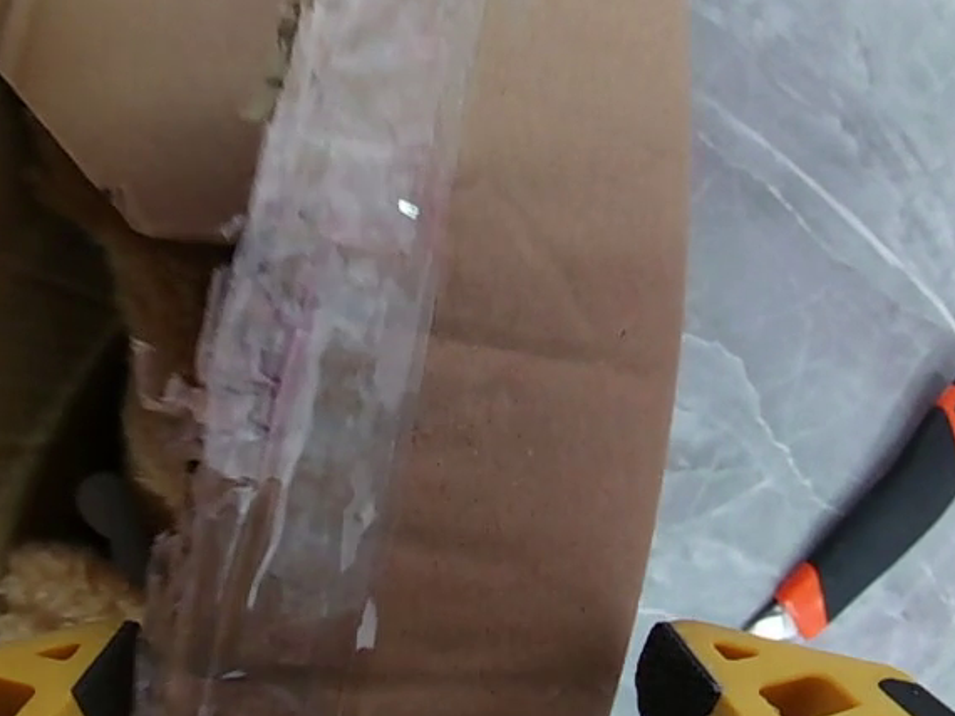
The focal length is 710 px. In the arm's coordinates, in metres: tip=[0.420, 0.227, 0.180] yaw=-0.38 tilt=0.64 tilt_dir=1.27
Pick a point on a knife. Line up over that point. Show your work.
Knife: pixel (897, 502)
Going straight down, the gripper lands at: (406, 662)
Error right in the image ≈ 0.198 m
Error up in the image ≈ -0.010 m (as if seen from straight overhead; perspective puts the point's pixel above the landing spot)
Image right, in the arm's axes = (cos(yaw), sin(yaw)) = (cos(-0.38), sin(-0.38)) = (0.929, -0.371)
Image up, in the arm's axes = (-sin(yaw), cos(yaw)) = (0.371, 0.929)
Move = error right × image right + error up × image up = 0.198 × (0.929, -0.371) + (-0.010) × (0.371, 0.929) = (0.180, -0.083) m
New position = tip + move = (0.420, 0.227) + (0.180, -0.083) = (0.600, 0.144) m
Length of the move = √(0.180² + (-0.083)²) = 0.198 m
Lined up before moving (within 0.02 m)? 0.198 ≥ 0.02, so no
